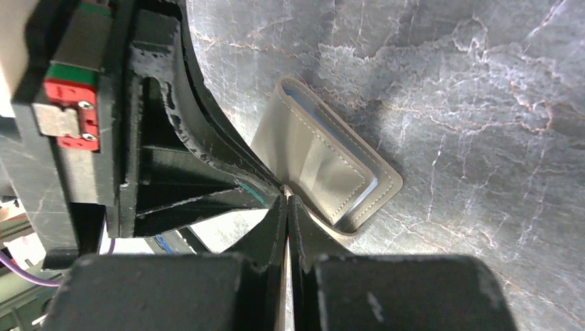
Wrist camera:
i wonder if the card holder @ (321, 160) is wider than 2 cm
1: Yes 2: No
1
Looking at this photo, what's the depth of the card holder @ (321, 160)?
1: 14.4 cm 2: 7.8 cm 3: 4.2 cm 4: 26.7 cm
1
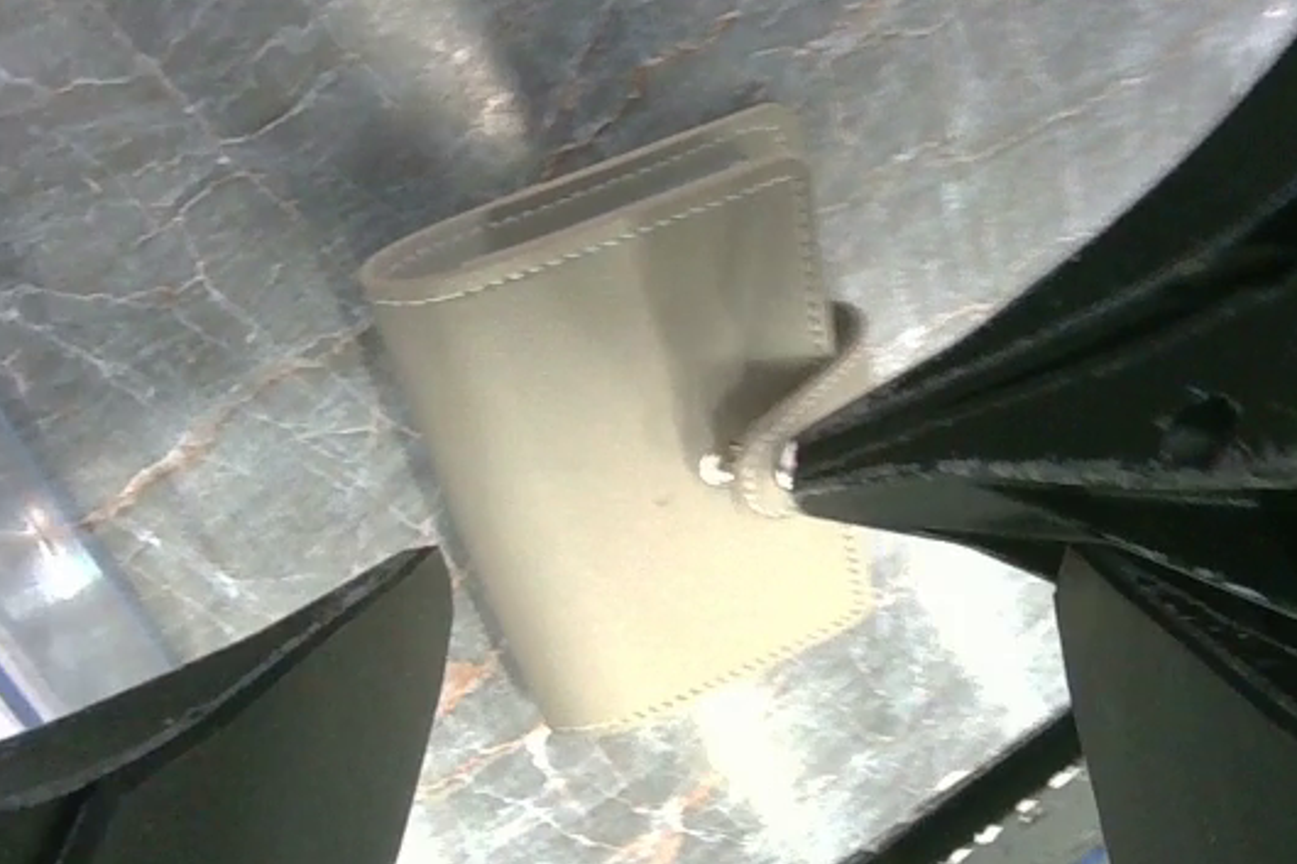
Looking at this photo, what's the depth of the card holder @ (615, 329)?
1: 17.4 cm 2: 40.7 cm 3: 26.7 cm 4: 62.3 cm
1
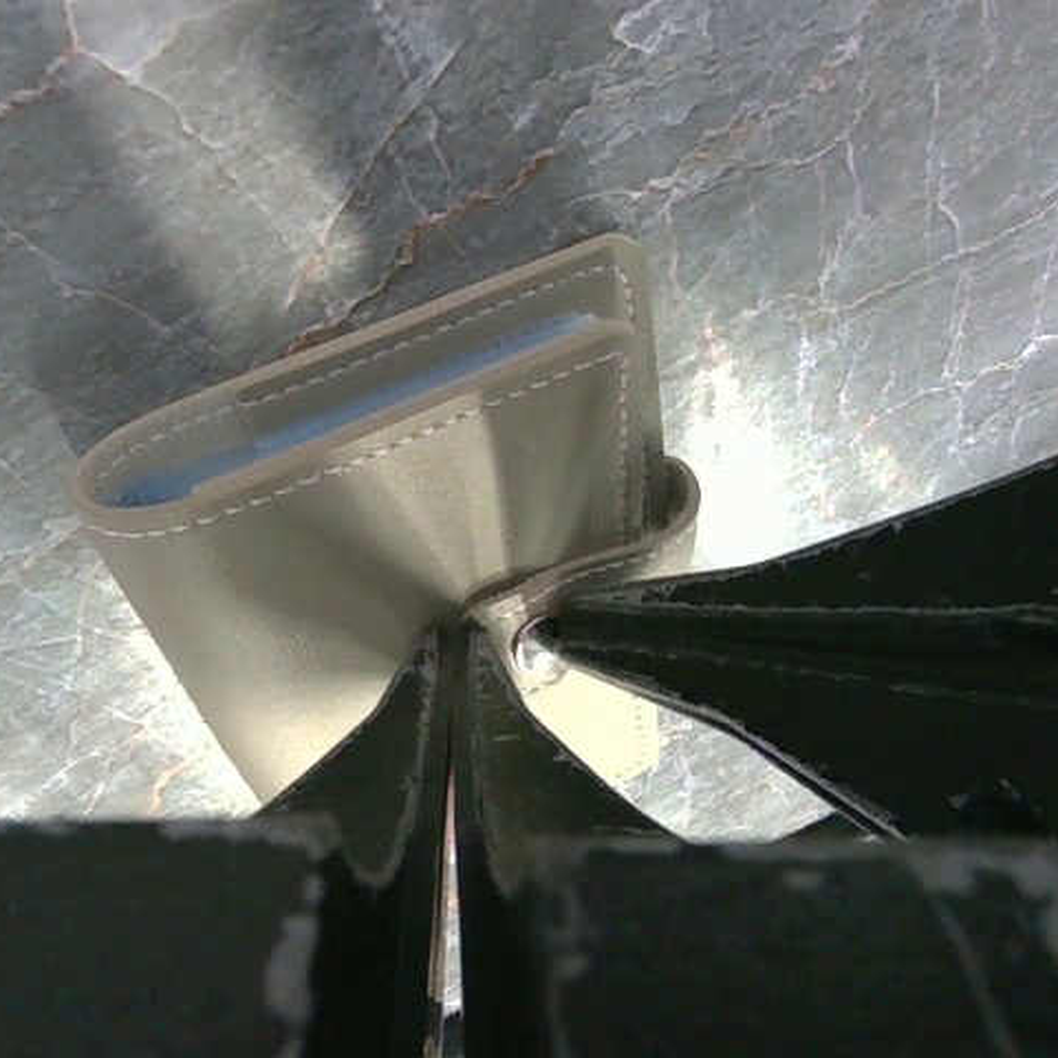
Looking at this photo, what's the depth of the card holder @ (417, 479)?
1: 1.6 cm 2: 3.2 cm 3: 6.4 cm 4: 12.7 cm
4
